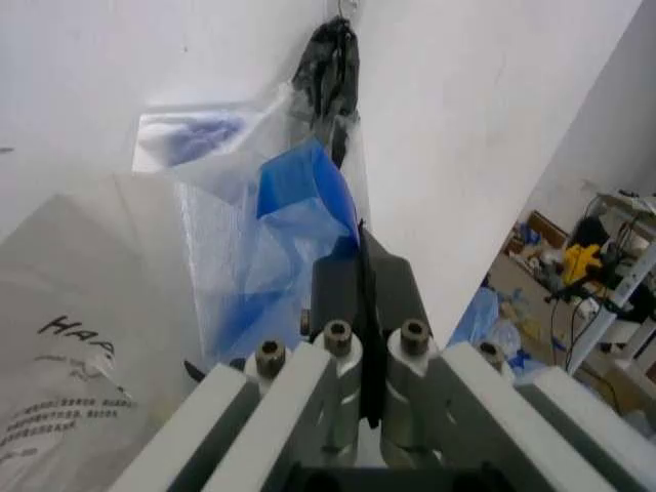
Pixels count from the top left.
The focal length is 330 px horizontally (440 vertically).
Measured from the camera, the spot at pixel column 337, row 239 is 13.2 cm away.
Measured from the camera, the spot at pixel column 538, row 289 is 248.6 cm away.
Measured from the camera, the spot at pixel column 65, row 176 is 27.4 cm away.
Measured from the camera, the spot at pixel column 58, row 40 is 23.9 cm away.
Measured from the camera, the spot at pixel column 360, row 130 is 35.6 cm away.
